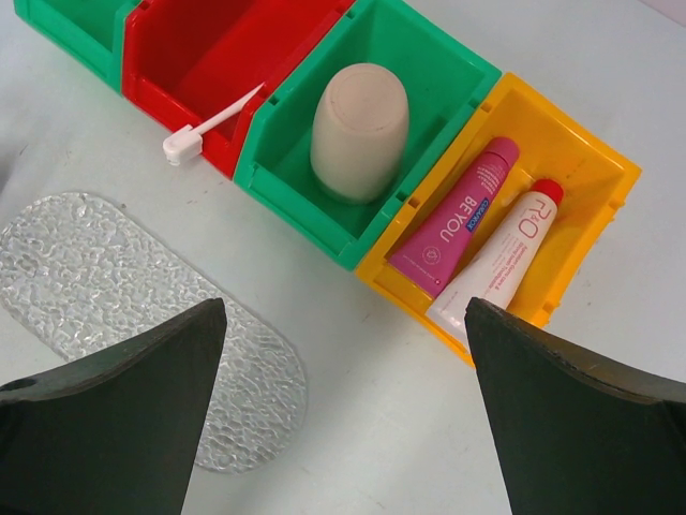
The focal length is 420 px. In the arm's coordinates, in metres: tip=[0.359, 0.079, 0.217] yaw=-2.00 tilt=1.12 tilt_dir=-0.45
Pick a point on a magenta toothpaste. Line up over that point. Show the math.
Magenta toothpaste: pixel (456, 220)
Where the gripper would land: (335, 336)
Gap right in the image: about 0.090 m
Gap up in the image: about 0.083 m
Image right, in the arm's axes = (cos(yaw), sin(yaw)) = (cos(-2.00), sin(-2.00)) = (-0.416, -0.909)
Image up, in the arm's axes = (-sin(yaw), cos(yaw)) = (0.909, -0.416)
Move = gap right * image right + gap up * image up = 0.090 * (-0.416, -0.909) + 0.083 * (0.909, -0.416) = (0.038, -0.116) m
New position = tip + move = (0.359, 0.079) + (0.038, -0.116) = (0.397, -0.037) m
Length of the move = sqrt(0.038^2 + (-0.116)^2) = 0.122 m
Lined up before moving (within 0.02 m)? 0.122 >= 0.02, so no
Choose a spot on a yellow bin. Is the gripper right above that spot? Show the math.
Yellow bin: pixel (584, 161)
Where the gripper would land: (335, 336)
Gap right in the image: about 0.182 m
Gap up in the image: about 0.123 m
Image right, in the arm's axes = (cos(yaw), sin(yaw)) = (cos(-2.00), sin(-2.00)) = (-0.416, -0.909)
Image up, in the arm's axes = (-sin(yaw), cos(yaw)) = (0.909, -0.416)
Move = gap right * image right + gap up * image up = 0.182 * (-0.416, -0.909) + 0.123 * (0.909, -0.416) = (0.036, -0.217) m
New position = tip + move = (0.359, 0.079) + (0.036, -0.217) = (0.395, -0.138) m
Length of the move = sqrt(0.036^2 + (-0.217)^2) = 0.220 m
Lined up (within 0.02 m)? 0.220 >= 0.02, so no
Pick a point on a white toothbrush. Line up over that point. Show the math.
White toothbrush: pixel (209, 123)
Where the gripper would land: (335, 336)
Gap right in the image: about -0.098 m
Gap up in the image: about 0.156 m
Image right, in the arm's axes = (cos(yaw), sin(yaw)) = (cos(-2.00), sin(-2.00)) = (-0.416, -0.909)
Image up, in the arm's axes = (-sin(yaw), cos(yaw)) = (0.909, -0.416)
Move = gap right * image right + gap up * image up = -0.098 * (-0.416, -0.909) + 0.156 * (0.909, -0.416) = (0.183, 0.024) m
New position = tip + move = (0.359, 0.079) + (0.183, 0.024) = (0.542, 0.103) m
Length of the move = sqrt(0.183^2 + 0.024^2) = 0.185 m
Lined up before moving (within 0.02 m)? 0.185 >= 0.02, so no
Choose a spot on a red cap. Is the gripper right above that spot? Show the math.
Red cap: pixel (549, 190)
Where the gripper would land: (335, 336)
Gap right in the image: about 0.172 m
Gap up in the image: about 0.114 m
Image right, in the arm's axes = (cos(yaw), sin(yaw)) = (cos(-2.00), sin(-2.00)) = (-0.416, -0.909)
Image up, in the arm's axes = (-sin(yaw), cos(yaw)) = (0.909, -0.416)
Move = gap right * image right + gap up * image up = 0.172 * (-0.416, -0.909) + 0.114 * (0.909, -0.416) = (0.032, -0.204) m
New position = tip + move = (0.359, 0.079) + (0.032, -0.204) = (0.391, -0.125) m
Length of the move = sqrt(0.032^2 + (-0.204)^2) = 0.206 m
Lined up (within 0.02 m)? 0.206 >= 0.02, so no
